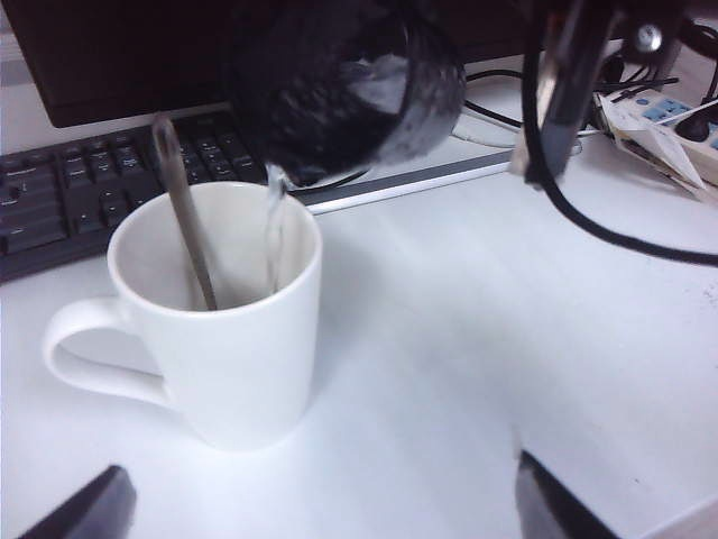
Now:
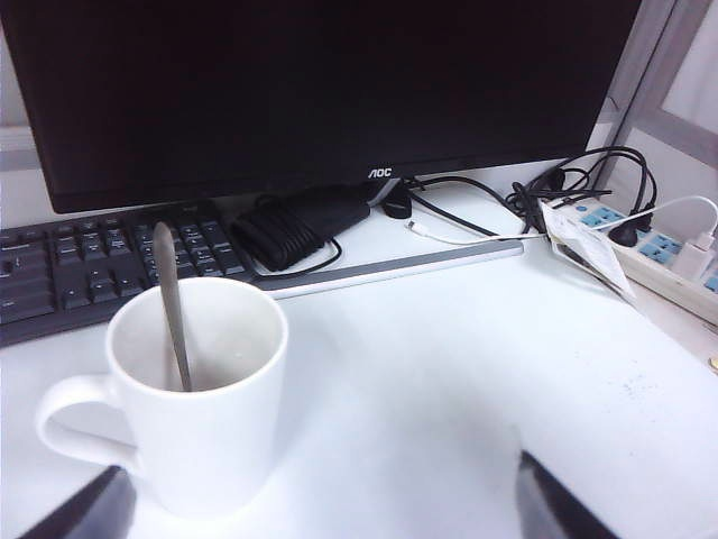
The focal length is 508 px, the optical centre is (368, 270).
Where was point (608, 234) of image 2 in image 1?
[675, 128]
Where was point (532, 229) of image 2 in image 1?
[589, 126]
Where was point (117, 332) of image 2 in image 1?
[121, 248]
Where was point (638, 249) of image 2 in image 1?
[710, 144]
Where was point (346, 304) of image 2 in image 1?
[382, 218]
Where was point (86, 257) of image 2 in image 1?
[97, 179]
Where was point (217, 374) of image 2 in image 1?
[244, 295]
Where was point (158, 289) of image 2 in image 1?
[167, 196]
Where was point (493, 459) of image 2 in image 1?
[557, 378]
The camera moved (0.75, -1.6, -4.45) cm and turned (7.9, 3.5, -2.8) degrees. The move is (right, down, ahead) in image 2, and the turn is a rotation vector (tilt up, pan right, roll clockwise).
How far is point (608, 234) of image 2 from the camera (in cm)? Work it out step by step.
In image 1: (675, 128)
Lens distortion: small
Corrected for the turn = (675, 128) rotated by (-7.9, -3.5, 2.8) degrees = (631, 218)
Parallax in x = 631 - 608 = 23 px
Pixels from centre = 631 - 368 = 263 px
Depth = (focal length * move right - pixels from centre * move ahead) / parallax = (508 * 0.75 - 263 * (-4.45)) / 23 = (381 - (-1170.35)) / 23 = 1551.35 / 23 = 67.5 cm
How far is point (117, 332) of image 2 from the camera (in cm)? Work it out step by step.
In image 1: (121, 248)
Lens distortion: small
Corrected for the turn = (121, 248) rotated by (-7.9, -3.5, 2.8) degrees = (81, 305)
Parallax in x = 81 - 117 = -36 px
Pixels from centre = 81 - 368 = -287 px
Depth = (focal length * move right - pixels from centre * move ahead) / parallax = (508 * 0.75 - (-287) * (-4.45)) / (-36) = (381 - 1277.15) / (-36) = -896.15 / (-36) = 24.9 cm
